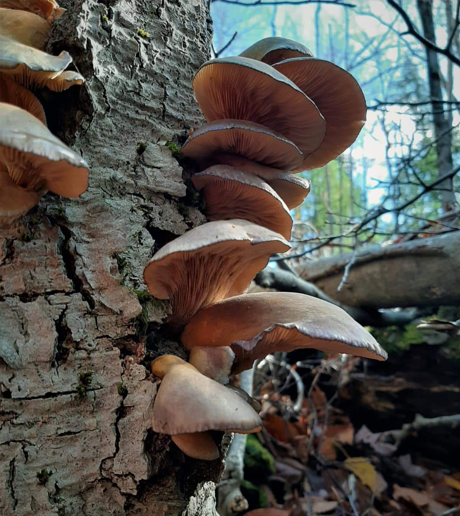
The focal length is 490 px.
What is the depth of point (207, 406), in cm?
19.0
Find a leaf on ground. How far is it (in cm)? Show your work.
Pixel: (365, 473)
Edges: (349, 457), (383, 489)
Apparent span = sqrt((383 - 349)^2 + (489 - 457)^2) = 47 px
Physical span: about 5.8 cm
Distance from the camera = focal length * physical span / apparent span = 490 * 5.8 / 47 = 60.5 cm
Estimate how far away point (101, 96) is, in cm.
25.9
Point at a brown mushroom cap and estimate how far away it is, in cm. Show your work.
Pixel: (278, 328)
Edges: (187, 324), (374, 338)
Apparent span = sqrt((374 - 187)^2 + (338 - 324)^2) = 188 px
Physical span: about 8.7 cm
Distance from the camera = focal length * physical span / apparent span = 490 * 8.7 / 188 = 22.7 cm
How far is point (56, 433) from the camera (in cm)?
21.5
